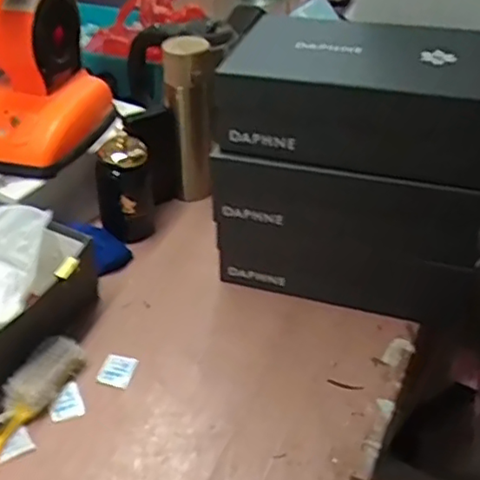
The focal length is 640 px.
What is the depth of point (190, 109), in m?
0.898
